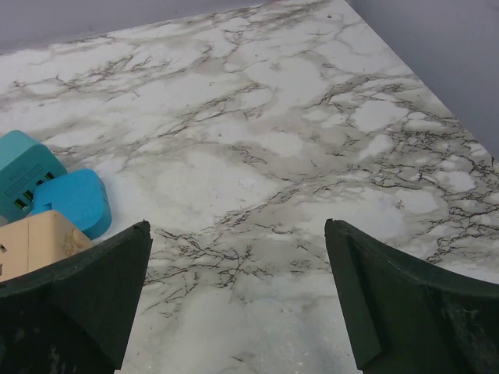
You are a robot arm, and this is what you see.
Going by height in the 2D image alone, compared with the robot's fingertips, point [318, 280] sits lower.
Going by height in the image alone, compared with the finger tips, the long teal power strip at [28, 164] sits higher.
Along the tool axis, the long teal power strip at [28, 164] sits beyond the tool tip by 0.093 m.
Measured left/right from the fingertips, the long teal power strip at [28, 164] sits 0.175 m to the left.
